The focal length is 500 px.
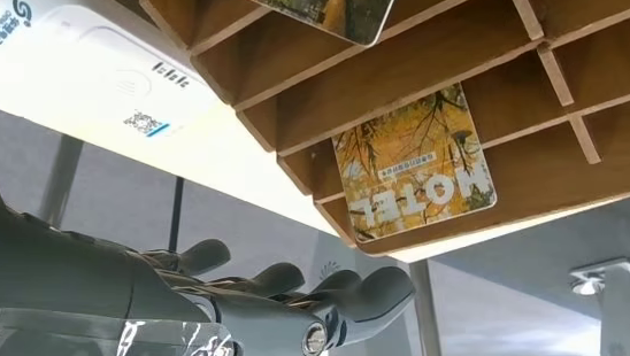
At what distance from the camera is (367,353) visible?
1.316 metres

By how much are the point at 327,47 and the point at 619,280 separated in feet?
11.914

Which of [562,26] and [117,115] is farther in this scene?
[117,115]

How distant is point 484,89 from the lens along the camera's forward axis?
7.04 inches

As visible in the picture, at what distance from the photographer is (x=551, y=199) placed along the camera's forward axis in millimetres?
181

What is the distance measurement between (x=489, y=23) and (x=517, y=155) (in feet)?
0.180

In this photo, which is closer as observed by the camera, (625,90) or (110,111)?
(625,90)

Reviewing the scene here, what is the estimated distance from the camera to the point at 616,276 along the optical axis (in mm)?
3189

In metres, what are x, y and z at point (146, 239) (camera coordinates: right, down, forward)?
(-0.852, 0.310, 2.470)

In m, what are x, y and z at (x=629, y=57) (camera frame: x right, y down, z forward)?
(0.097, -0.037, 0.155)

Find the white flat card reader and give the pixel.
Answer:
(91, 62)

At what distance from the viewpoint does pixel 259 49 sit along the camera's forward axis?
18.4 centimetres

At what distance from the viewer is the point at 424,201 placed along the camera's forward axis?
0.591 feet

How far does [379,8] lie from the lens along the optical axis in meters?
0.122

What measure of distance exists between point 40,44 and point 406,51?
188 mm

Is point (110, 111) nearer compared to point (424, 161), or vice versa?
point (424, 161)

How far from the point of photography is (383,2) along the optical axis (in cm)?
12.2

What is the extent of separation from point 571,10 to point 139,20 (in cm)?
19.3
